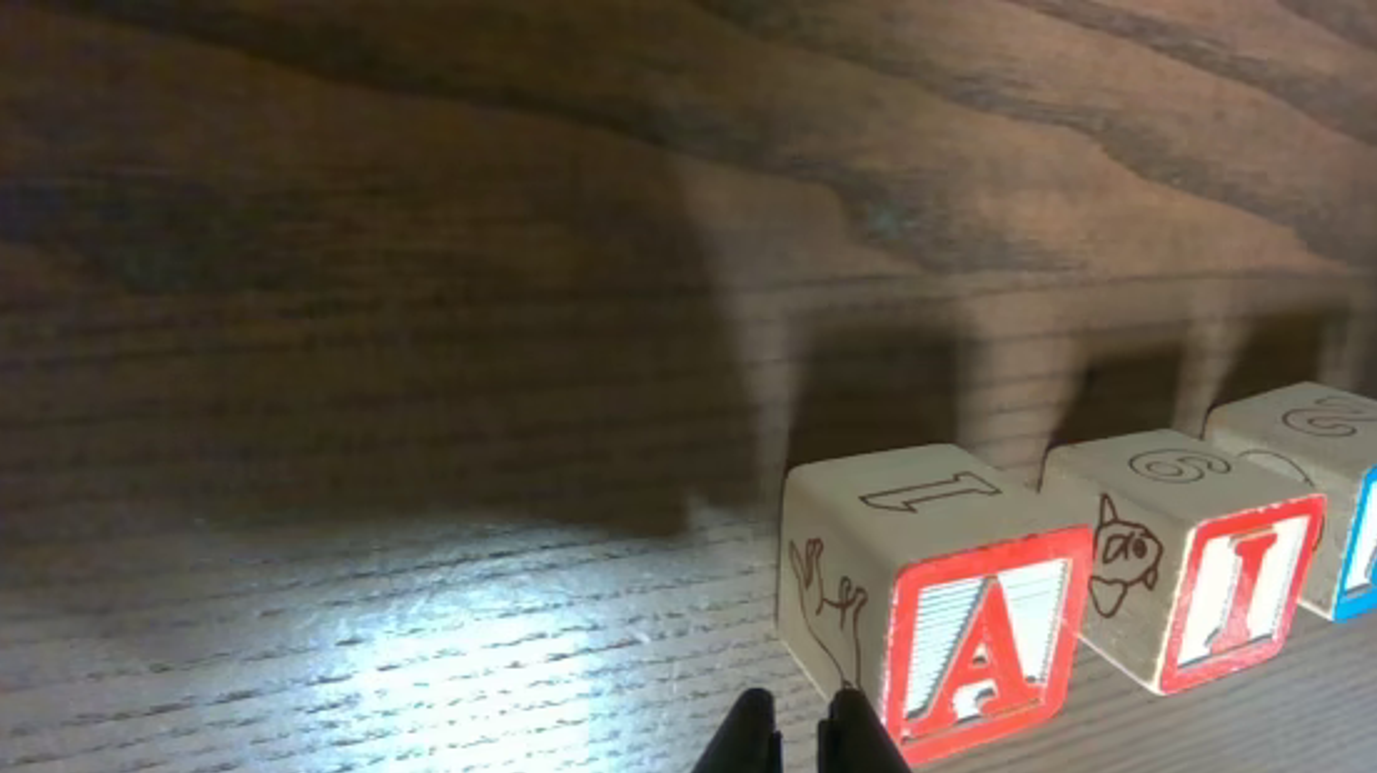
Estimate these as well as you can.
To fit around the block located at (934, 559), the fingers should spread 41 mm.
